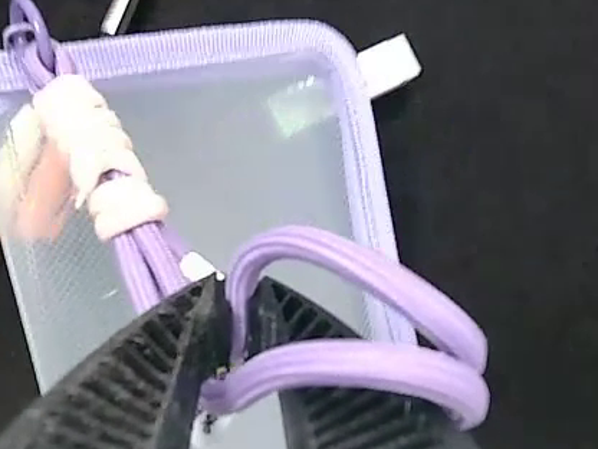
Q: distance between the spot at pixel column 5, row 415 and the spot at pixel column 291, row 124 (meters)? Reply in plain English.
The spot at pixel column 5, row 415 and the spot at pixel column 291, row 124 sit about 0.138 meters from each other.
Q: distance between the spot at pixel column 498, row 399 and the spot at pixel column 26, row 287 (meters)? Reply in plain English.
The spot at pixel column 498, row 399 and the spot at pixel column 26, row 287 sit about 0.172 meters from each other.
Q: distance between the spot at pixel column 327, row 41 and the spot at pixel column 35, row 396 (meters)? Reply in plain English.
The spot at pixel column 327, row 41 and the spot at pixel column 35, row 396 sit about 0.158 meters from each other.
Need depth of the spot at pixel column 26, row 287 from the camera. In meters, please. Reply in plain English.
The camera sees the spot at pixel column 26, row 287 at a depth of 0.211 meters.
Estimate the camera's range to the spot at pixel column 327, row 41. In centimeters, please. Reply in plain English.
Relative to the camera, the spot at pixel column 327, row 41 sits at a depth of 23.0 centimeters.
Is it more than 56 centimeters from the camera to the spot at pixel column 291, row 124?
no
